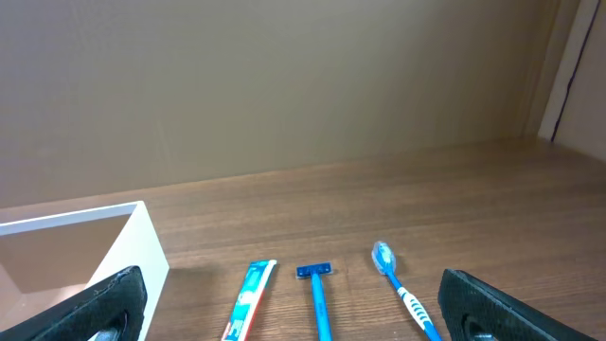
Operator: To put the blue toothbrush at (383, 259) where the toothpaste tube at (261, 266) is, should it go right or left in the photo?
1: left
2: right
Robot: 1
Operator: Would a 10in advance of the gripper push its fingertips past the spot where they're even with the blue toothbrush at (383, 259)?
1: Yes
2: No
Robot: 1
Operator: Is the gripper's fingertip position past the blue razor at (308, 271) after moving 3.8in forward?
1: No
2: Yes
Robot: 1
